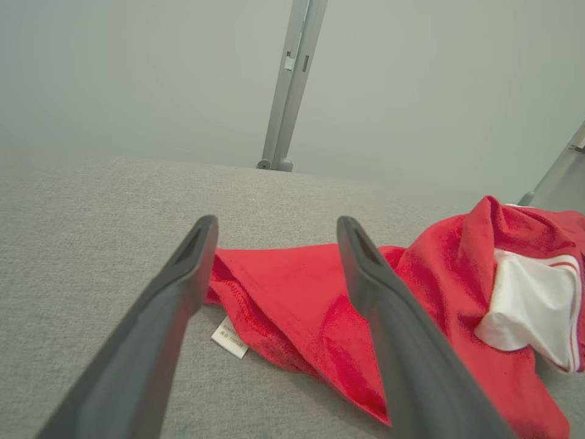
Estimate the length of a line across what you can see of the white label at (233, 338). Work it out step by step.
True size ≈ 2.5 cm
Opposite edges: (218, 327), (247, 348)
Size in pixels = √((247 - 218)² + (348 - 327)²) = 36 px
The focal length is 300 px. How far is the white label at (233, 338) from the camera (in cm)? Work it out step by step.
Distance from the camera = focal length · true size / size in pixels = 300 · 2.5 / 36 = 20.8 cm
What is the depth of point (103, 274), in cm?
22.0
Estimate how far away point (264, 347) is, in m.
0.191
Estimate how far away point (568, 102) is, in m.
0.808
